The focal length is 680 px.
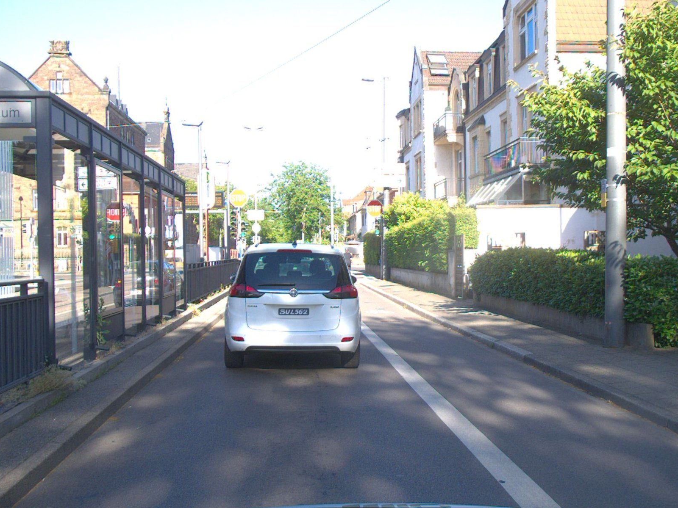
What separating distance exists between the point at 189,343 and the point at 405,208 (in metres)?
22.1

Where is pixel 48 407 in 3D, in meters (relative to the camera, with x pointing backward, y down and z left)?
(-6.10, 1.29, 2.55)

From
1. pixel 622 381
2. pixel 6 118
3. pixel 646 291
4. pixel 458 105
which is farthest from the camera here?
pixel 458 105

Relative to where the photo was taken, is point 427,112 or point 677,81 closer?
point 677,81

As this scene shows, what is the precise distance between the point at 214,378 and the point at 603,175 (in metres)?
6.68

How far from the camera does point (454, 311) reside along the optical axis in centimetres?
1679

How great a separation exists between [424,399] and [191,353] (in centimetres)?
455

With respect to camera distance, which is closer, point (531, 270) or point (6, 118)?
point (6, 118)

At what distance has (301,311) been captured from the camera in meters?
8.38

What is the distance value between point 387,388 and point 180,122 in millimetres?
17388

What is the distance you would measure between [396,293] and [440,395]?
16.5m

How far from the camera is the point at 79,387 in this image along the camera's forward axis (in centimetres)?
689

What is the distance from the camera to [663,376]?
7.70 meters

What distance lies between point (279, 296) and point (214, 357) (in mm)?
2098

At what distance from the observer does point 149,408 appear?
6728 millimetres

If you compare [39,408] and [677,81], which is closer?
[39,408]

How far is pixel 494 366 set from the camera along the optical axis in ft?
30.5

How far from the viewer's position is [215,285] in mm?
20333

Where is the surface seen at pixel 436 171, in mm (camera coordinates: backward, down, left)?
(-42317, -4875, -6064)

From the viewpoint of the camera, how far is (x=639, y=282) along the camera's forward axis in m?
9.73

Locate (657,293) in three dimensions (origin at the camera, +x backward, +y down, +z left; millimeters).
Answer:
(-9499, 532, -4477)

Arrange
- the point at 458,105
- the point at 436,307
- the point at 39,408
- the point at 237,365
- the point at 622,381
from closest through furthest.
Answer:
the point at 39,408 → the point at 622,381 → the point at 237,365 → the point at 436,307 → the point at 458,105

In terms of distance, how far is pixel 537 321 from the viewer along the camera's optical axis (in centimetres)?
1345
